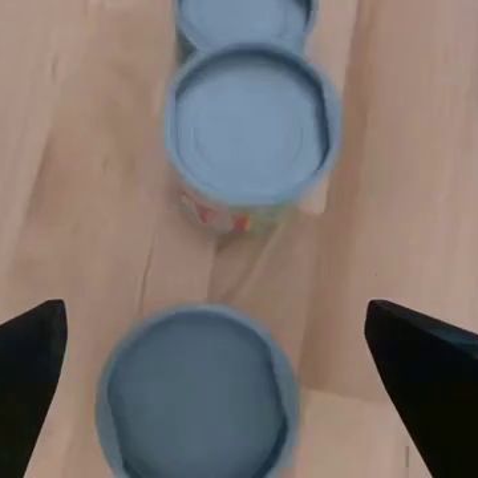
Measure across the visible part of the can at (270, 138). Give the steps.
Actual size ≈ 6.1 cm
Endpoints: (166, 138), (340, 138)
Size in the image = 340 - 166 = 174 px
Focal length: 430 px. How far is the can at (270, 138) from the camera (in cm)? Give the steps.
Distance = focal length × actual size / size in the image = 430 × 6.1 / 174 = 15.1 cm
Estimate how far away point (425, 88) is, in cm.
21.4
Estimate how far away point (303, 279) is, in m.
0.196
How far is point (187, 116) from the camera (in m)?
0.158
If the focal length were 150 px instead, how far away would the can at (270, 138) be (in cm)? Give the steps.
Distance = focal length × actual size / size in the image = 150 × 6.1 / 174 = 5.3 cm
